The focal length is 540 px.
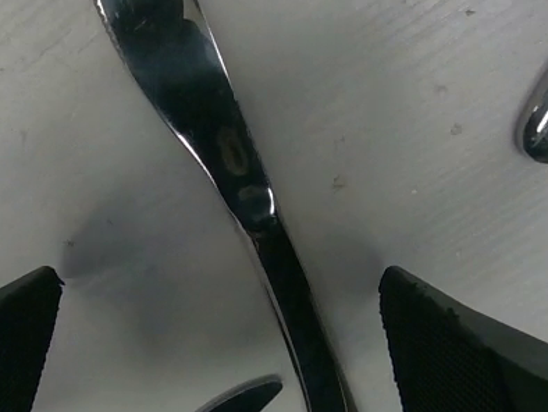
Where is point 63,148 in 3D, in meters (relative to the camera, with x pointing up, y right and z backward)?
(0.015, -0.054, -0.135)

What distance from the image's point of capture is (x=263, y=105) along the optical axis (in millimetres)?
133

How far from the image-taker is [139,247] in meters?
0.148

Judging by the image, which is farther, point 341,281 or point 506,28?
point 341,281

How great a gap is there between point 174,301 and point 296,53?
0.253 ft

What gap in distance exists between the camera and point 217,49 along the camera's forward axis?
0.415 feet

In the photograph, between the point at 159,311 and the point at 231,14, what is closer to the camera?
the point at 231,14

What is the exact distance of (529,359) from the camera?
0.087 metres

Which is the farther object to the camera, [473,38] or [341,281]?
[341,281]

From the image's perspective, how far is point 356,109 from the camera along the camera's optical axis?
0.441 ft

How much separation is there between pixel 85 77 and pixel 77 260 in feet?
0.170

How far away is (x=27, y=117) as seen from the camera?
13.2 centimetres

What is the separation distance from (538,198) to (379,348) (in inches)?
2.44

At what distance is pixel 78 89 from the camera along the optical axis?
129 mm

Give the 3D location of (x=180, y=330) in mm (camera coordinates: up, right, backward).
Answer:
(-37, -28, -160)

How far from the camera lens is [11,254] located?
0.148m

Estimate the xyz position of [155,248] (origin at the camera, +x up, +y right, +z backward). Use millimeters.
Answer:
(-12, -33, -148)

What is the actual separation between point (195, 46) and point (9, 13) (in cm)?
4.4

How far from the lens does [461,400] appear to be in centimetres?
9.9

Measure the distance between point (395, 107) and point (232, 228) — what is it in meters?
0.052

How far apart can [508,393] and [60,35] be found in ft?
0.382
